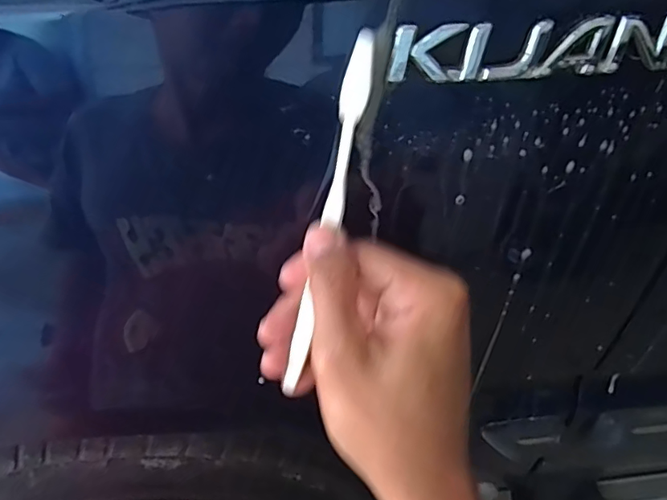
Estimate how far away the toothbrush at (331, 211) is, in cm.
25.2
